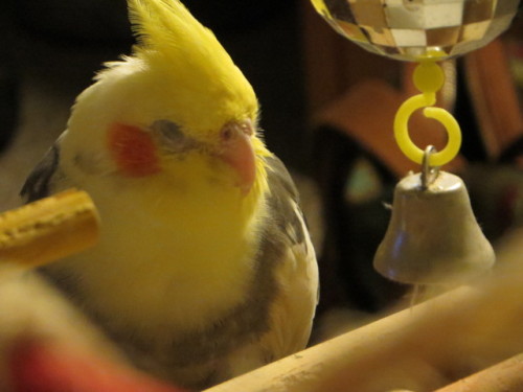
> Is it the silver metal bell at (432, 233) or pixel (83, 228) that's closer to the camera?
pixel (83, 228)
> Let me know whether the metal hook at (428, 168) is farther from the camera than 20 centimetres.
yep
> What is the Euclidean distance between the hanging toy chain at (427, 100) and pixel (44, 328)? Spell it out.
ten centimetres
